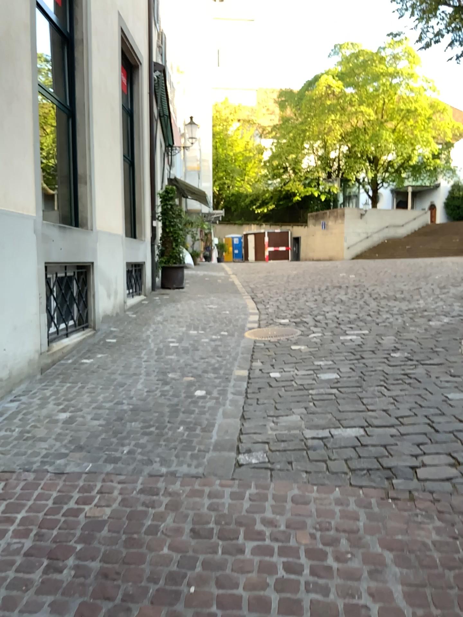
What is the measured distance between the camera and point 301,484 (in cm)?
271

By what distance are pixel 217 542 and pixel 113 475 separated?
33.2 inches

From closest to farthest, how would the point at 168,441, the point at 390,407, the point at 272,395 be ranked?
the point at 168,441
the point at 390,407
the point at 272,395

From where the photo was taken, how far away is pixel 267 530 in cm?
230

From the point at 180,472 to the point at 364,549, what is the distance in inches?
42.8

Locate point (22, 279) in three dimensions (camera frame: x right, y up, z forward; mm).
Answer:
(-1721, 183, 4258)

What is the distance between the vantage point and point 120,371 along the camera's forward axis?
4684 mm

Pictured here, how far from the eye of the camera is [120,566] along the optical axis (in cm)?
207

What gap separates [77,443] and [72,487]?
1.78 ft

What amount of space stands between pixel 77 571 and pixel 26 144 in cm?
330

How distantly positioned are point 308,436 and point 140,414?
1210 millimetres

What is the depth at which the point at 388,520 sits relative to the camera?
237 centimetres

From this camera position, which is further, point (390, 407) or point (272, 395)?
point (272, 395)

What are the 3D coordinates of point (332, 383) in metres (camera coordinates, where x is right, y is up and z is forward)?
(0.85, -0.68, 4.30)

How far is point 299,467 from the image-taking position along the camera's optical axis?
290 centimetres

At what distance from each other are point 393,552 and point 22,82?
4060 mm

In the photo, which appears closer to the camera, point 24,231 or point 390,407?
point 390,407

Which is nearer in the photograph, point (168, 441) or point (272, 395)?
point (168, 441)

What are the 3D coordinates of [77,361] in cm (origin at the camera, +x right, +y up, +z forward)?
(-147, -57, 495)

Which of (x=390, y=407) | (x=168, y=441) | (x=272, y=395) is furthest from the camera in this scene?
(x=272, y=395)

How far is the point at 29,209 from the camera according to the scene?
13.9ft

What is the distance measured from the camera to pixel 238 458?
3.03 meters

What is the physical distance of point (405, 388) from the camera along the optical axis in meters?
4.13
